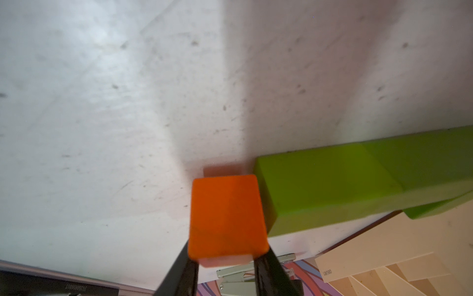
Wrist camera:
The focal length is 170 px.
For the TCP to aim directly at the green block at (322, 186), the required in-plane correction is 4.2 cm right and 4.0 cm up.
Relative to the jaws and in their own frame, the skewed orange block at (227, 233) is 0.1 cm left, 2.8 cm up and 1.7 cm back.
